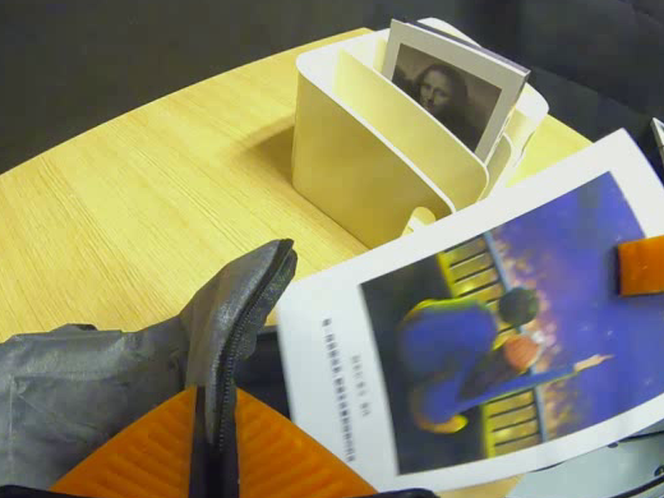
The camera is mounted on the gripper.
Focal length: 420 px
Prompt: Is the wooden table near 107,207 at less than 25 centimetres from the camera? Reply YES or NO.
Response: NO

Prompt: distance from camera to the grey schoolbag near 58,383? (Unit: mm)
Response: ~279 millimetres

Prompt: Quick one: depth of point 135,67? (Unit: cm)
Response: ~50.7 centimetres

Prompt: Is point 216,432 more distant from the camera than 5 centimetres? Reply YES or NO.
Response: YES

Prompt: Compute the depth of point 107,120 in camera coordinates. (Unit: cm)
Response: ~54.4 centimetres

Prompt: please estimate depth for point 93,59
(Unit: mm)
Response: ~438 millimetres

